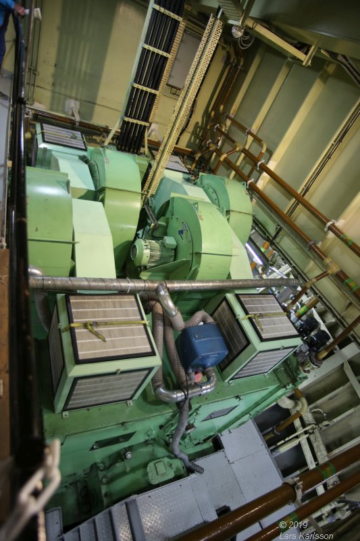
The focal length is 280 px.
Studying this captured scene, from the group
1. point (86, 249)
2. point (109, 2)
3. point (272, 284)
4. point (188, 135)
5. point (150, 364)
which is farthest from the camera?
point (188, 135)

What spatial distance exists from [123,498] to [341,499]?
360 centimetres

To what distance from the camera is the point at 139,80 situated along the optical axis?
15.7 feet

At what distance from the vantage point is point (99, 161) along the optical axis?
4.07m

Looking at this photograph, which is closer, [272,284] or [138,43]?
[272,284]

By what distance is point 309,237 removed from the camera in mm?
5172

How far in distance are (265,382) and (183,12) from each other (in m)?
5.56

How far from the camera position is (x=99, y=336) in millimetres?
2146

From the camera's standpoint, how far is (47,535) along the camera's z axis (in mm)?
2748

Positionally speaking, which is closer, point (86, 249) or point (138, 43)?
point (86, 249)

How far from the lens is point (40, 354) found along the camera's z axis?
2.68m

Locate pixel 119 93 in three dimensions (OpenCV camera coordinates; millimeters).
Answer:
(-1520, -4466, 7184)

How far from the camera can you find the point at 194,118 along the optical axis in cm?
830

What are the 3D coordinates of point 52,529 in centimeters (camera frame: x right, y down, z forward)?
(-125, 253, 278)

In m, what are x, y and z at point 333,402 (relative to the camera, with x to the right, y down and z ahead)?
(2.81, 2.40, 5.19)

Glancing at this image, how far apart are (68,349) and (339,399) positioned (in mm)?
5098

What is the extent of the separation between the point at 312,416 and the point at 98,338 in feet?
16.4

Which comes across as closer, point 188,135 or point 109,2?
point 109,2

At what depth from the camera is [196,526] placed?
10.7 ft

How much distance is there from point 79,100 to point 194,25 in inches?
131

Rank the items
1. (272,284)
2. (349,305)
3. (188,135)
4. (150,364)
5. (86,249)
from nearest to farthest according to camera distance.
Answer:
(150,364)
(86,249)
(272,284)
(349,305)
(188,135)

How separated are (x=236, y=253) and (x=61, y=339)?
99.1 inches

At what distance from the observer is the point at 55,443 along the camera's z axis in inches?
22.0
